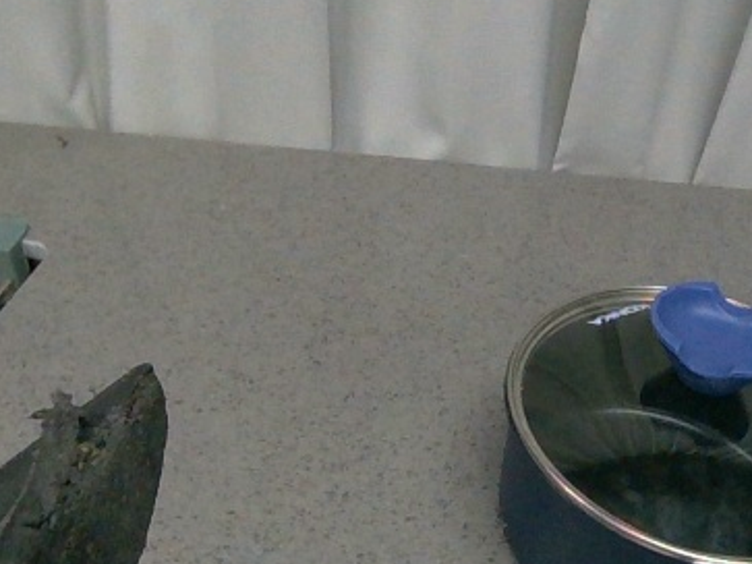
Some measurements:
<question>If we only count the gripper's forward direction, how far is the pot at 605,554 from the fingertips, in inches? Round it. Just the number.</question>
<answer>6</answer>
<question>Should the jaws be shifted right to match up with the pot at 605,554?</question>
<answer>yep</answer>
